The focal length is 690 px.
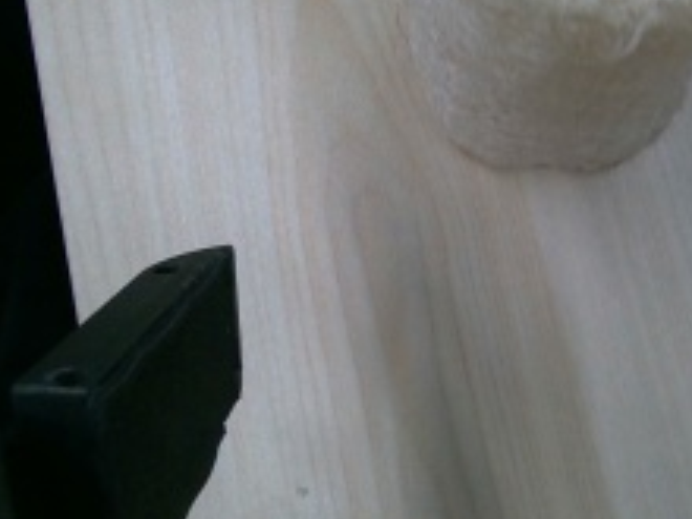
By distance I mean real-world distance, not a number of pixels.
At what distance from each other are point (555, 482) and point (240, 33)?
0.127 meters

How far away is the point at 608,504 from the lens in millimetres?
143

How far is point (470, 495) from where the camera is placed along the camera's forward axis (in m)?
0.148

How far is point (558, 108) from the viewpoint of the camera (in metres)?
0.114

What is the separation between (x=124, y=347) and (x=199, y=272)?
1.9 centimetres

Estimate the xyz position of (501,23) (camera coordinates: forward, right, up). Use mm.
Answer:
(93, 22, 33)

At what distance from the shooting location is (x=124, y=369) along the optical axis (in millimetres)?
70

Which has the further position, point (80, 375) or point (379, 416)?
point (379, 416)

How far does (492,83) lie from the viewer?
114mm

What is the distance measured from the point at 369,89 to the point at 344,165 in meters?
0.019

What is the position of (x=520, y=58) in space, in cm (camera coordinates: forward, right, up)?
(9.9, 2.6, 3.0)

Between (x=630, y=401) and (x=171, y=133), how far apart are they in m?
0.122

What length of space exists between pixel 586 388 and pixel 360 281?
0.056 meters

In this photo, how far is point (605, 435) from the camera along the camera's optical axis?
14.4 centimetres

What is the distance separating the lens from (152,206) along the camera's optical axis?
0.167 m

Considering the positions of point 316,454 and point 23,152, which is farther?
point 23,152

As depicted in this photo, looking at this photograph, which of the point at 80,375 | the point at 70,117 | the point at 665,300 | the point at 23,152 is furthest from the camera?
the point at 23,152

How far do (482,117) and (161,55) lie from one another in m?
0.084

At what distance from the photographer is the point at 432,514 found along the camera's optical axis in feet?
0.488

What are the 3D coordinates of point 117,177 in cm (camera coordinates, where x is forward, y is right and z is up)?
(16.9, -5.3, 2.0)

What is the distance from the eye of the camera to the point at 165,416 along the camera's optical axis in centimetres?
7.8

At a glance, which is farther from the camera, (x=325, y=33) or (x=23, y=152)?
(x=23, y=152)

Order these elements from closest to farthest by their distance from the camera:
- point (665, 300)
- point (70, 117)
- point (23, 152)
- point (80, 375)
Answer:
point (80, 375) → point (665, 300) → point (70, 117) → point (23, 152)
